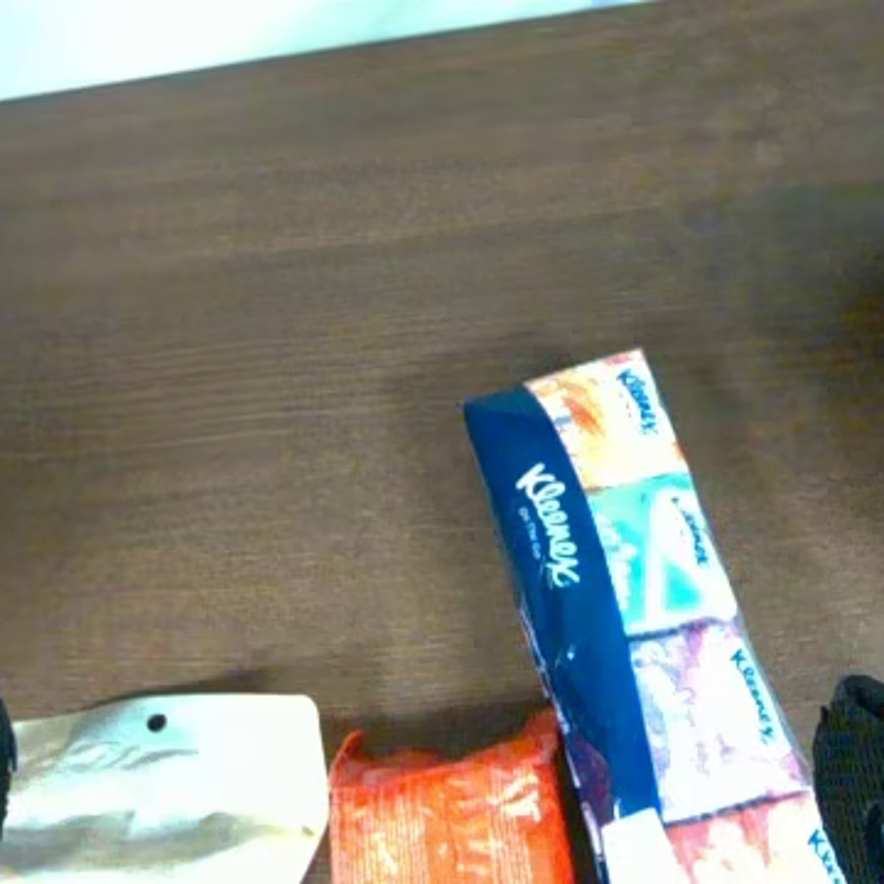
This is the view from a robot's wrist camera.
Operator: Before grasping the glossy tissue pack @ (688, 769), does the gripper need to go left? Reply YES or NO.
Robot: NO.
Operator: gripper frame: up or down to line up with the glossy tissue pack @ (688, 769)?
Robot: You'd move down.
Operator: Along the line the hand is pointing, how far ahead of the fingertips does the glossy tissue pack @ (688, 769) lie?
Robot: 103 millimetres more.
